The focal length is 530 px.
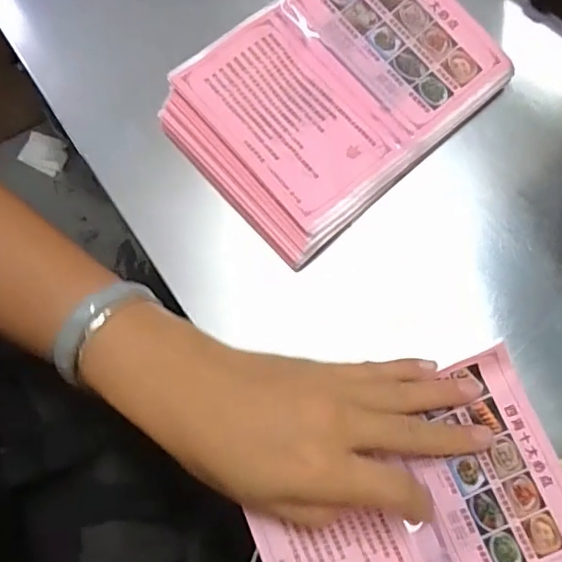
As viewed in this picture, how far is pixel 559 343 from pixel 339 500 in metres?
0.152

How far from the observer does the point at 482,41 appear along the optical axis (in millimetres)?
308

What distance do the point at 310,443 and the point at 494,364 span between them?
0.113 meters

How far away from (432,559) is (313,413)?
105mm

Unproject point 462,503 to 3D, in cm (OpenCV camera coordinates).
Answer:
(9.5, 11.6, 26.3)

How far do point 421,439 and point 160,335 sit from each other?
0.449ft

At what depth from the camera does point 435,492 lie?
0.265 meters

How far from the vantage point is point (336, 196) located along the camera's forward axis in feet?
0.965

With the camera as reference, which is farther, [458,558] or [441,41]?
[441,41]

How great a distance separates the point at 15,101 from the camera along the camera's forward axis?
1.083 metres

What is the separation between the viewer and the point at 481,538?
0.847 feet

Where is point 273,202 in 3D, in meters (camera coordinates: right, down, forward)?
(-0.003, -0.043, 0.298)

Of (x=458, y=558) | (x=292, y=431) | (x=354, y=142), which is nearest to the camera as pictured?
(x=292, y=431)

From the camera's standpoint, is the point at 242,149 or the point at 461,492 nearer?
the point at 461,492

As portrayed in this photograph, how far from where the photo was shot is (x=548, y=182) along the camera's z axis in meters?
0.303

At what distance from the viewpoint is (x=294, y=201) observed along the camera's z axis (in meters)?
0.294

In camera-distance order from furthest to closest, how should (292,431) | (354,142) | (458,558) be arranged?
(354,142)
(458,558)
(292,431)

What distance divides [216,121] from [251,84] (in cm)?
3.3

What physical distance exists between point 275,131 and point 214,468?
0.610 ft

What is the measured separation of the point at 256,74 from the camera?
0.319 meters

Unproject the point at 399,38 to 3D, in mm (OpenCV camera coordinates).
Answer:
(72, -143, 317)

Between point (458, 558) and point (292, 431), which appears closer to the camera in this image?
point (292, 431)

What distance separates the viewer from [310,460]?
0.743 ft
